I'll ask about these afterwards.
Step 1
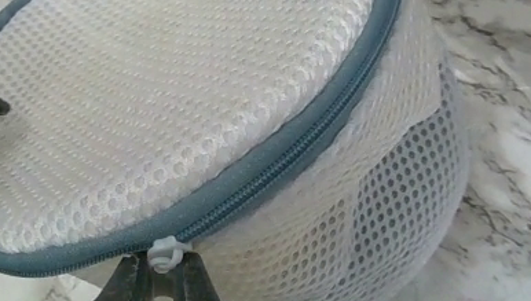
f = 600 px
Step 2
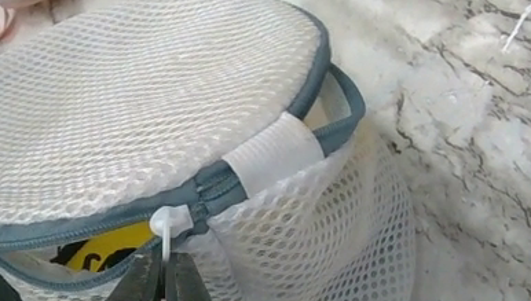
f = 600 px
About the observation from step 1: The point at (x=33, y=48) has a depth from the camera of 201 millimeters.
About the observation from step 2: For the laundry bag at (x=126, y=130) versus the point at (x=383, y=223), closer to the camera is the laundry bag at (x=126, y=130).
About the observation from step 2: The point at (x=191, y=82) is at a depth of 189 millimeters.
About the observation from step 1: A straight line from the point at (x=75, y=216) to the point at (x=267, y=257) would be 52 millimeters long.
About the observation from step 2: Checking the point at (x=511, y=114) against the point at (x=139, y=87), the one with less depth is the point at (x=139, y=87).
